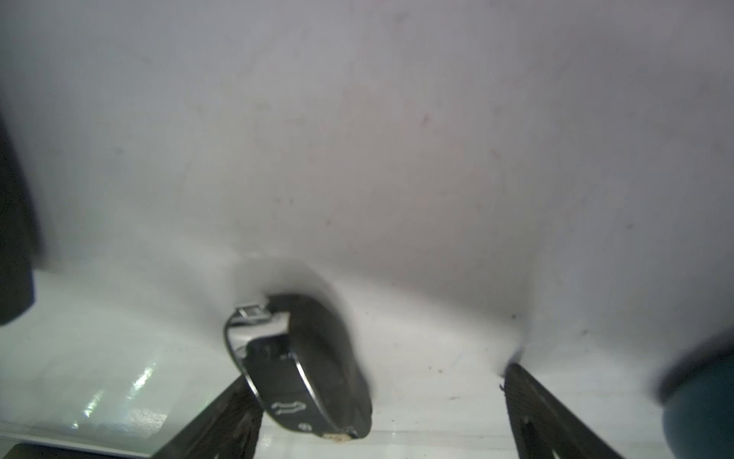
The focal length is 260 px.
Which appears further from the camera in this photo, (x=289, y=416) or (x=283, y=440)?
(x=283, y=440)

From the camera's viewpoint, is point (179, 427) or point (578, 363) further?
point (179, 427)

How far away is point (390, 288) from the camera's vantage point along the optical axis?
0.239 ft

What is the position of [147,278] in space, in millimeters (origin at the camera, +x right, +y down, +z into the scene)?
(-65, 13, 74)

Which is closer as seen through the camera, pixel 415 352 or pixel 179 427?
pixel 415 352

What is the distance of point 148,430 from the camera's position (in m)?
0.152

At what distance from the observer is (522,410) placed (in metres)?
0.080

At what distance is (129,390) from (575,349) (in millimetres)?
187

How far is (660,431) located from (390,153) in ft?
0.579

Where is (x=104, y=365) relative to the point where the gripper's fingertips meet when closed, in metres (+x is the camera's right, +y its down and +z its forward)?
(-0.114, 0.003, 0.012)

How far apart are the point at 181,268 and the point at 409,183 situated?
0.216 feet

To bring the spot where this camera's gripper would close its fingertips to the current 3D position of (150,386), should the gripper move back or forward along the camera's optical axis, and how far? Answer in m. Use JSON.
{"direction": "forward", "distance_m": 0.021}

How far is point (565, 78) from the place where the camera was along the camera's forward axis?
1.63 inches

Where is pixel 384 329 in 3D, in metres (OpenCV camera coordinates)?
(0.003, 0.030, 0.084)

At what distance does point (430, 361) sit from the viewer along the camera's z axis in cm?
9.3

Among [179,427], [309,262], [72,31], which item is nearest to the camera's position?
[72,31]

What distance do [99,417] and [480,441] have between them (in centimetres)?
20.9

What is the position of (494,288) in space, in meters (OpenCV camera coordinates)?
(0.033, 0.015, 0.071)

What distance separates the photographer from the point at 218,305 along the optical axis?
8.0 cm

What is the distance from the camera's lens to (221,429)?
72 millimetres

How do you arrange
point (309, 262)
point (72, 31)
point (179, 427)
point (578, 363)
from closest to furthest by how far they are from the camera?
point (72, 31) → point (309, 262) → point (578, 363) → point (179, 427)

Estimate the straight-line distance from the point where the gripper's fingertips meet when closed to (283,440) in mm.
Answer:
100

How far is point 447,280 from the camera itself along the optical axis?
0.070 metres

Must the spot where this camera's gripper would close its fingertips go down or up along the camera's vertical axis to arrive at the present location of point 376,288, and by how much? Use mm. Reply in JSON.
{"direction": "up", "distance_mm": 35}

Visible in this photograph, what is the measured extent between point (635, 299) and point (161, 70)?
11.8cm

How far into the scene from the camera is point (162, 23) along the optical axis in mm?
39

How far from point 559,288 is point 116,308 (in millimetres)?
135
